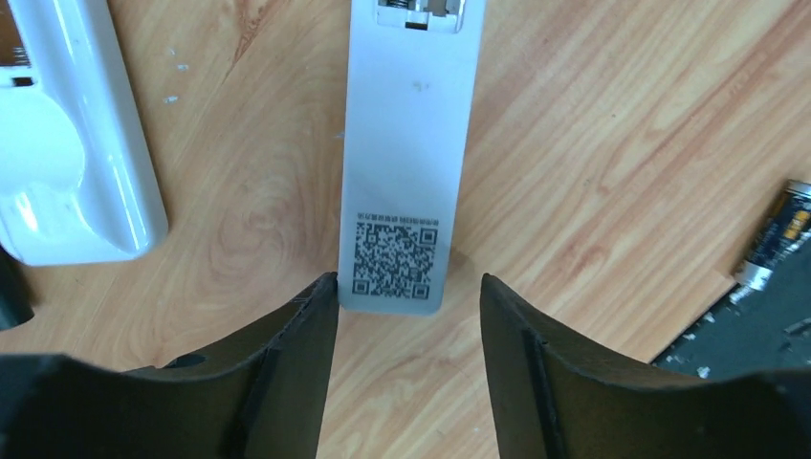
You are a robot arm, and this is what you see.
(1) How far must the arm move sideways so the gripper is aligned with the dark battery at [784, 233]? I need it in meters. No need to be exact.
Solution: Right by 0.14 m
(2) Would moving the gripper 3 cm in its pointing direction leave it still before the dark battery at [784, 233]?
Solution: No
